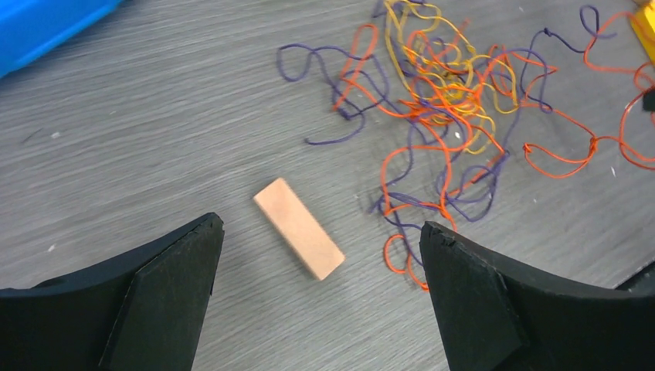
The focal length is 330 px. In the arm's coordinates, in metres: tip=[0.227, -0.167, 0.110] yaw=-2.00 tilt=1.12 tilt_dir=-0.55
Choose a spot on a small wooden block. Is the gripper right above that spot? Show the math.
Small wooden block: at (283, 208)
Going straight down, the gripper lands at: (290, 240)
Offset right in the picture ≈ -0.006 m
Offset up in the picture ≈ 0.021 m
Picture right, in the arm's axes = (cos(yaw), sin(yaw)) = (cos(-2.00), sin(-2.00)) = (-0.416, -0.909)
Picture up, in the arm's axes = (-sin(yaw), cos(yaw)) = (0.909, -0.416)
Move = offset right × picture right + offset up × picture up = -0.006 × (-0.416, -0.909) + 0.021 × (0.909, -0.416) = (0.022, -0.003) m
New position = tip + move = (0.227, -0.167) + (0.022, -0.003) = (0.249, -0.170) m
Distance to move = √(0.022² + (-0.003)²) = 0.022 m
Lined up (within 0.02 m)? 0.022 ≥ 0.02, so no
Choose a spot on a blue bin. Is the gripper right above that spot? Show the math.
Blue bin: at (39, 22)
Going straight down, the gripper lands at: (290, 240)
Offset right in the picture ≈ -0.153 m
Offset up in the picture ≈ 0.118 m
Picture right, in the arm's axes = (cos(yaw), sin(yaw)) = (cos(-2.00), sin(-2.00)) = (-0.416, -0.909)
Picture up, in the arm's axes = (-sin(yaw), cos(yaw)) = (0.909, -0.416)
Move = offset right × picture right + offset up × picture up = -0.153 × (-0.416, -0.909) + 0.118 × (0.909, -0.416) = (0.171, 0.090) m
New position = tip + move = (0.227, -0.167) + (0.171, 0.090) = (0.398, -0.077) m
Distance to move = √(0.171² + 0.090²) = 0.193 m
Lined up (within 0.02 m)? 0.193 ≥ 0.02, so no
